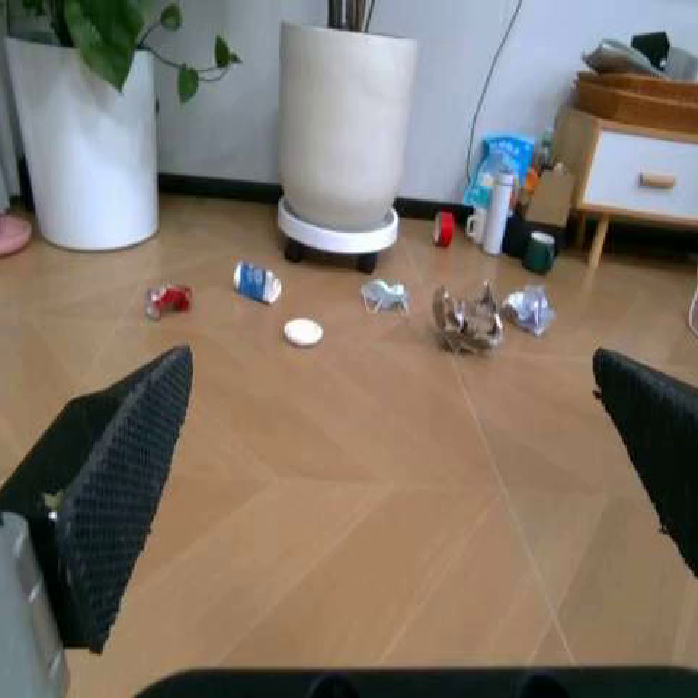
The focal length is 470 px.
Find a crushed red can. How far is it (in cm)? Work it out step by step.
Pixel: (170, 297)
Edge pixels: (147, 301), (191, 301)
Span in pixels = 191 - 147 = 44 px
Actual span: about 10.4 cm
Depth = focal length * actual span / span in pixels = 470 * 10.4 / 44 = 111.1 cm
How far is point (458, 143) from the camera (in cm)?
186.9
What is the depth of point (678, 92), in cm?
154.1
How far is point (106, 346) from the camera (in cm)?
105.1
